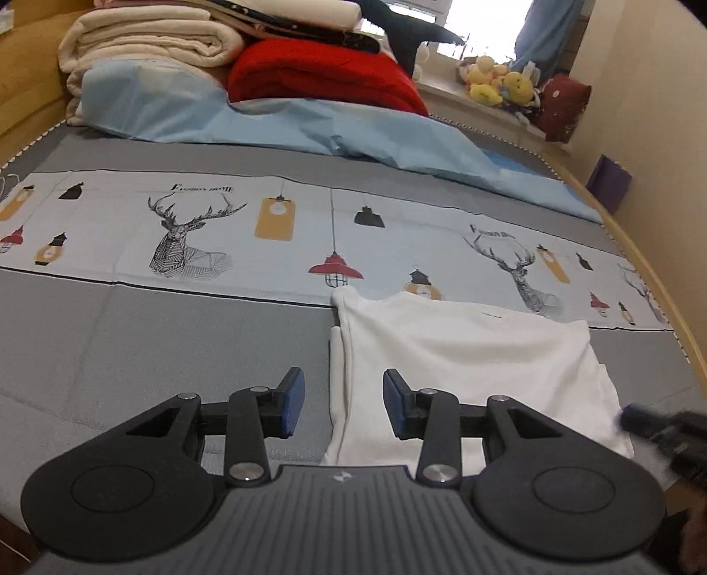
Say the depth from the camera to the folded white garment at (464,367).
It's 39.0 cm away.
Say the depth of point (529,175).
It's 104.3 cm away.
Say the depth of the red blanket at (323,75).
It's 70.6 cm away.
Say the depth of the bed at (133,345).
It's 33.1 cm away.
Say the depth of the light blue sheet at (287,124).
It's 76.4 cm away.
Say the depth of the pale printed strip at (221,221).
It's 51.0 cm away.
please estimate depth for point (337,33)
It's about 70.8 cm away.
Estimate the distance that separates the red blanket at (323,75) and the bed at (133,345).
75.4 cm or so.
